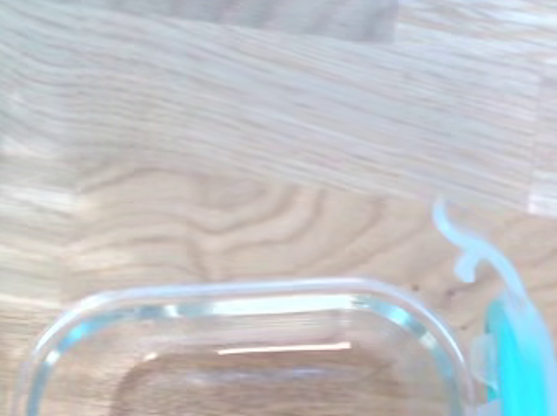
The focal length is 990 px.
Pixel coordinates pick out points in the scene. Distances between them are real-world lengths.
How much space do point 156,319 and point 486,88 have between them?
134 millimetres

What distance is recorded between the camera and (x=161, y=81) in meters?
0.335

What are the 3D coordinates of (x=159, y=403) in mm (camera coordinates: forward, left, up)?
(323, 39, -64)

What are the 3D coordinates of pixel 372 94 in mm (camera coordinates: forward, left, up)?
(333, -32, 38)

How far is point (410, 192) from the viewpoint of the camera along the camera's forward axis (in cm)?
32.9

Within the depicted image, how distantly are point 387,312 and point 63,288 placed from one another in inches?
4.22

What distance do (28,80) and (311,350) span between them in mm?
130

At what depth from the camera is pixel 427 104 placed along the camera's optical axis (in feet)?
1.089

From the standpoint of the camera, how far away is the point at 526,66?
332 mm

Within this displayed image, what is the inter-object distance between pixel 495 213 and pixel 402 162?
0.115 feet

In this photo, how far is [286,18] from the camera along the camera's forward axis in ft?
1.102

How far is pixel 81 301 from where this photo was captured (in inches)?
12.90

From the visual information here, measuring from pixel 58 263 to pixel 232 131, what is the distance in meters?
0.072

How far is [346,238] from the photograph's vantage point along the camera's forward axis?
1.076 ft

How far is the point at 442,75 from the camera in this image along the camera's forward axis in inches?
13.10

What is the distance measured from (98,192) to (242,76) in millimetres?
62

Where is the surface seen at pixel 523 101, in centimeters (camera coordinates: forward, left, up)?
(33.1, -8.2, 3.6)

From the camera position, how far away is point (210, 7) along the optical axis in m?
0.337
